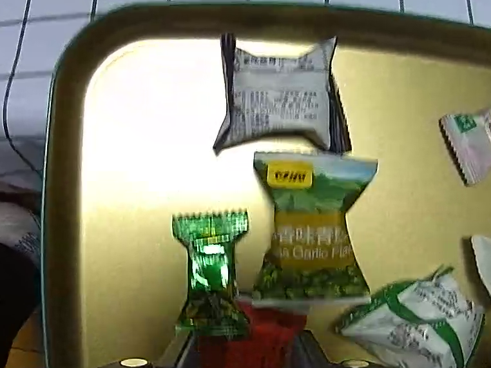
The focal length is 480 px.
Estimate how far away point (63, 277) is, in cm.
20.7
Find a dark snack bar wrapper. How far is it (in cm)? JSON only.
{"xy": [275, 96], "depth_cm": 19.6}
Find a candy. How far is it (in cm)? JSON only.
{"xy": [479, 136], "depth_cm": 21.3}
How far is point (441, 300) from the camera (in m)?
0.207
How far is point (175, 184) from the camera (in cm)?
21.9
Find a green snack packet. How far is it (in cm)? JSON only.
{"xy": [211, 311], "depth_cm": 21.2}
